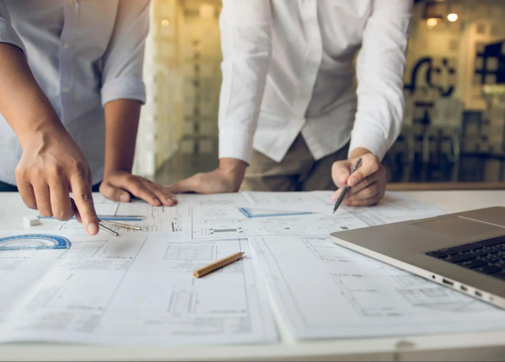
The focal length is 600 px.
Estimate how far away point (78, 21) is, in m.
1.29
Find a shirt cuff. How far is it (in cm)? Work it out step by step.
Position in the image: (123, 89)
Endpoints: (101, 91), (145, 88)
Apparent size = √((145 − 101)² + (91 − 88)²) = 44 px
Real size ≈ 10.1 cm
Depth = focal length × real size / apparent size = 600 × 10.1 / 44 = 137.7 cm
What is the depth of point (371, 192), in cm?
119.2
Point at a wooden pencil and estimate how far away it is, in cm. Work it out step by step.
Position in the image: (217, 265)
Endpoints: (193, 276), (244, 253)
Apparent size = √((244 − 193)² + (276 − 253)²) = 56 px
Real size ≈ 7.8 cm
Depth = focal length × real size / apparent size = 600 × 7.8 / 56 = 83.6 cm
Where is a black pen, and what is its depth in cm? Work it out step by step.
Position in the image: (346, 186)
Endpoints: (333, 212), (360, 158)
Apparent size = √((360 − 333)² + (212 − 158)²) = 60 px
Real size ≈ 12.5 cm
Depth = focal length × real size / apparent size = 600 × 12.5 / 60 = 125.0 cm
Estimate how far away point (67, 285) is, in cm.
79.1
